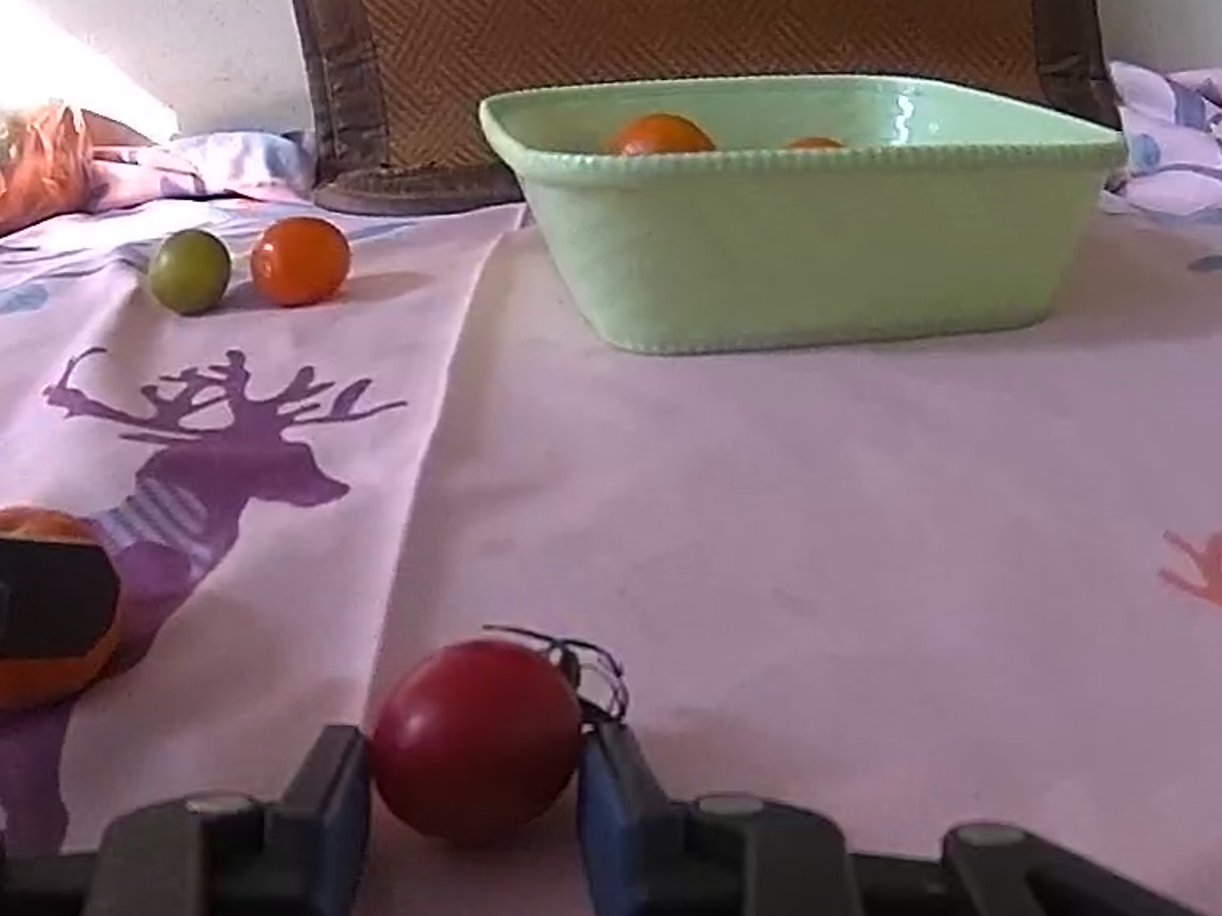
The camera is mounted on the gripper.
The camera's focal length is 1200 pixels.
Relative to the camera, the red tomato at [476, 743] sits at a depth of 5 inches.
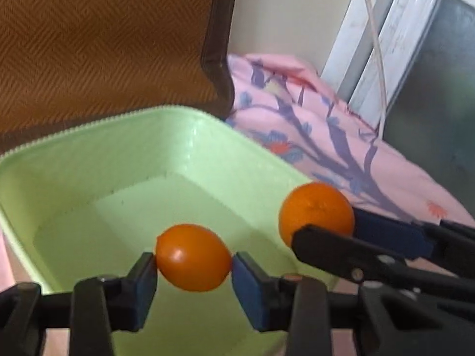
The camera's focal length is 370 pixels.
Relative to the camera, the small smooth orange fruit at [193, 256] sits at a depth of 5 inches.
